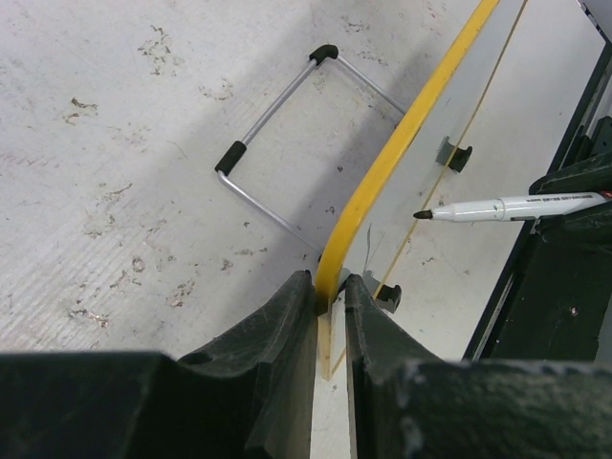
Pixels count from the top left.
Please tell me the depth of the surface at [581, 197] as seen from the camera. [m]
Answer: I'd estimate 0.159 m.
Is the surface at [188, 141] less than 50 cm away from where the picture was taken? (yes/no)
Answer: yes
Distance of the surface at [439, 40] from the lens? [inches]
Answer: Looks like 16.6 in.
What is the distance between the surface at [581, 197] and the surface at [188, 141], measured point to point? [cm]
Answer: Approximately 24.4 cm.
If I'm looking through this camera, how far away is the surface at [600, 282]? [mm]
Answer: That's 451 mm.
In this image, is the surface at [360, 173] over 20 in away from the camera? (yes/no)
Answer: no
